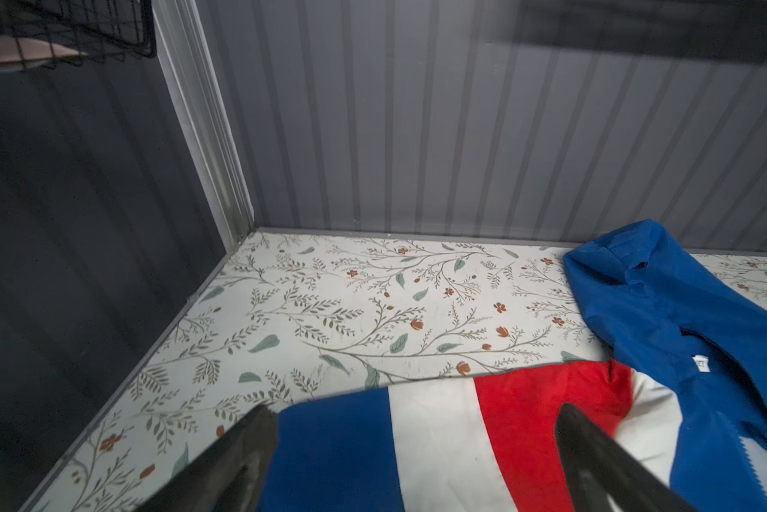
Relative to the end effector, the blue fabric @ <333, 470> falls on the left.
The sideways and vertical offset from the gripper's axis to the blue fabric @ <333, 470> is 6.4cm left and 16.3cm down.
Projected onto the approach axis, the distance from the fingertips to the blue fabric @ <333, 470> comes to 7.2cm.
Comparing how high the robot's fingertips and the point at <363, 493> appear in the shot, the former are higher.
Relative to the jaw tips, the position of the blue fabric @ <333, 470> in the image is lower.
